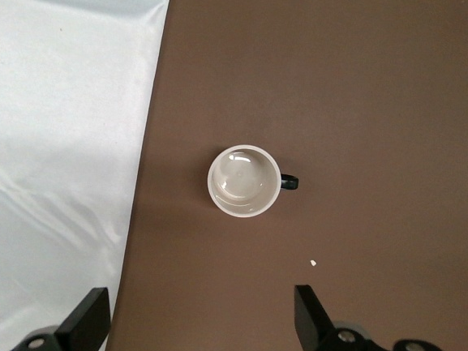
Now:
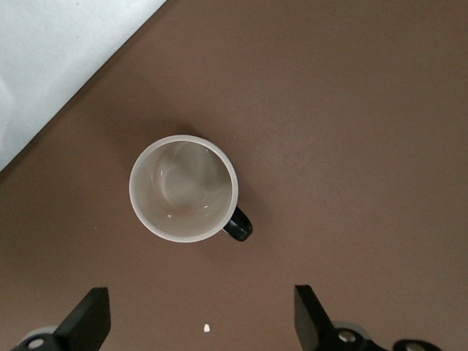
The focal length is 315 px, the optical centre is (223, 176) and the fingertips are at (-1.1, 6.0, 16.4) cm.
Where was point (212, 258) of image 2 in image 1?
[286, 215]
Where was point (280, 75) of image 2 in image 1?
[247, 79]
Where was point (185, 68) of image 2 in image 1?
[190, 115]
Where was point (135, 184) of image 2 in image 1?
[219, 197]
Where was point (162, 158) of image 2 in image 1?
[216, 176]
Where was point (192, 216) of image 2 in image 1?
[257, 196]
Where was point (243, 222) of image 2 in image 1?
[289, 177]
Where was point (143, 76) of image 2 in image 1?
[169, 137]
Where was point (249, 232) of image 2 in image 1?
[296, 180]
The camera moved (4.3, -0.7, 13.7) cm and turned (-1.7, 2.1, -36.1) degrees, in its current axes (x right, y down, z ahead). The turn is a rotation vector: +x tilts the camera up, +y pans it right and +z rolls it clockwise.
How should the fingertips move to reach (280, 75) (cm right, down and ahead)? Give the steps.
Same point in image 1: (247, 79)
Lens distortion: small
Corrected for the turn = (247, 79) rotated by (1.7, -2.1, 36.1) degrees = (292, 99)
Disparity in y = 99 - 75 = 24 px
Pixels from centre = 99 - 176 = -77 px
Depth = (focal length × move down - pixels from centre × move ahead) / disparity = (315 × (-0.7) - (-77) × 13.7) / 24 = (-220.5 - (-1054.9)) / 24 = 834.4 / 24 = 34.8 cm
Right of the camera = (x - centre x) × depth / focal length = (280 - 223) × 34.8 / 315 = 6.3 cm
Down from the camera = (y - centre y) × depth / focal length = (75 - 176) × 34.8 / 315 = -11.2 cm
From the fingertips = (right, down, depth) - fingertips = (6.3, -11.2, 34.8) - (-1.1, 6.0, 16.4) = (7.4, -17.2, 18.4) cm
Between the fingers? no
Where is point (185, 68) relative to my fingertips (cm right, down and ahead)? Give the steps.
Same point in image 1: (190, 115)
Lens distortion: small
Corrected for the turn = (190, 115) rotated by (1.7, -2.1, 36.1) degrees = (224, 94)
Disparity in x = 224 - 185 = 39 px
Pixels from centre = 224 - 223 = 1 px
Depth = (focal length × move right - pixels from centre × move ahead) / disparity = (315 × 4.3 - 1 × 13.7) / 39 = (1354.5 - 13.7) / 39 = 1340.8 / 39 = 34.4 cm
Right of the camera = (x - centre x) × depth / focal length = (185 - 223) × 34.4 / 315 = -4.1 cm
Down from the camera = (y - centre y) × depth / focal length = (68 - 176) × 34.4 / 315 = -11.8 cm
From the fingertips = (right, down, depth) - fingertips = (-4.1, -11.8, 34.4) - (-1.1, 6.0, 16.4) = (-3.0, -17.8, 18.0) cm
Between the fingers? no
